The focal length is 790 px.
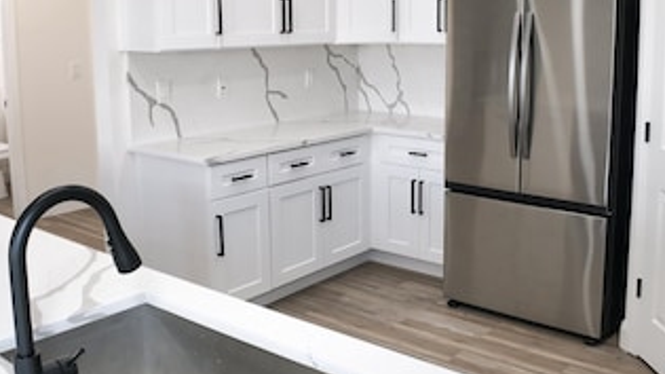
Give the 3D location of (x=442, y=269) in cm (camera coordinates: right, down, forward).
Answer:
(65, 48, 464)

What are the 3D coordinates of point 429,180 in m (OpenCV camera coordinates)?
(0.56, -0.04, 4.52)

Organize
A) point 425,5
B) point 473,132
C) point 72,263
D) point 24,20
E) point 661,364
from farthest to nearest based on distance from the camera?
point 24,20 > point 425,5 > point 473,132 > point 661,364 > point 72,263

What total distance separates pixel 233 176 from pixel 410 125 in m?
1.26

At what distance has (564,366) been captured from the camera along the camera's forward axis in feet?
11.4

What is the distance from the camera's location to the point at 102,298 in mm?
1912

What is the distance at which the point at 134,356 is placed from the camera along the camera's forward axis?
1.92 m

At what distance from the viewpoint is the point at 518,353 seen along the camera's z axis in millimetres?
3615

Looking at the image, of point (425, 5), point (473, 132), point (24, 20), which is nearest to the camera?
point (473, 132)

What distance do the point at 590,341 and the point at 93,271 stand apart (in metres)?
2.43

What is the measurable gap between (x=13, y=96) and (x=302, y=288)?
9.57ft

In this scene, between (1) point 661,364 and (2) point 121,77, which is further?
(2) point 121,77

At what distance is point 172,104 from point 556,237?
2.16m

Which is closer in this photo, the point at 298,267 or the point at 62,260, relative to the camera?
the point at 62,260

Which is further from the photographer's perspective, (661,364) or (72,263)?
(661,364)

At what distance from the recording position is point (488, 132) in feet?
12.5

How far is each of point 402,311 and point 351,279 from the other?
607 mm

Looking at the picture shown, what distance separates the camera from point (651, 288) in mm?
3325

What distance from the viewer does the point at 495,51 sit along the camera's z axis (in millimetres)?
3703

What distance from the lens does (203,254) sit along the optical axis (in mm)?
3951

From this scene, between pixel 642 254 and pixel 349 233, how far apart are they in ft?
5.98

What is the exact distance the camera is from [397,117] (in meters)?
5.16

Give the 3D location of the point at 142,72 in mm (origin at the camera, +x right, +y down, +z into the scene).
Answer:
(-979, -599, 4200)
